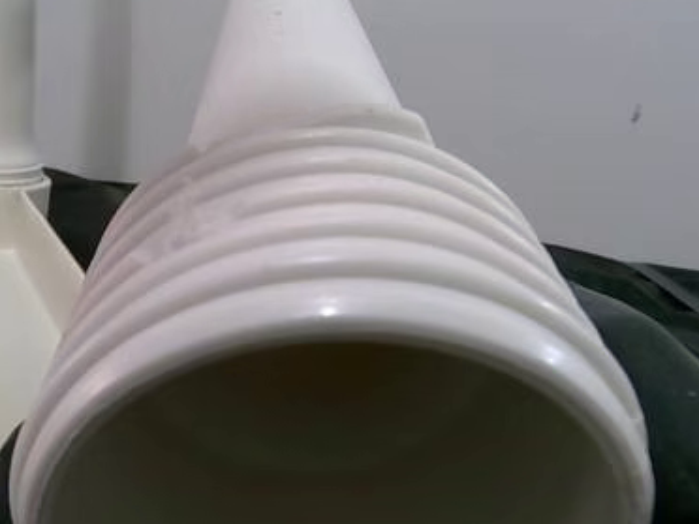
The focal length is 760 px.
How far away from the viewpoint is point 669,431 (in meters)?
0.062

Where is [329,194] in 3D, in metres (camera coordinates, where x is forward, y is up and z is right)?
(0.060, 0.005, -0.002)

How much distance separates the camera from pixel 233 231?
0.057 metres

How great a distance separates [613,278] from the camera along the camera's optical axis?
1.666ft

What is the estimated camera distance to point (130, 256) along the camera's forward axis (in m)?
0.060

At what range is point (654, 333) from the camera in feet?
0.238

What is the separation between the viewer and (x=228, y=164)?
0.211 ft

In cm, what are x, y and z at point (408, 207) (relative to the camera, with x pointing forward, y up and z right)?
(6.1, 0.4, 0.4)

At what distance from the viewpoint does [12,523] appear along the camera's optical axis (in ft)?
0.187

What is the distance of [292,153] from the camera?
6.4 cm

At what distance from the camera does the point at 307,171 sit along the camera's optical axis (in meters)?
0.062
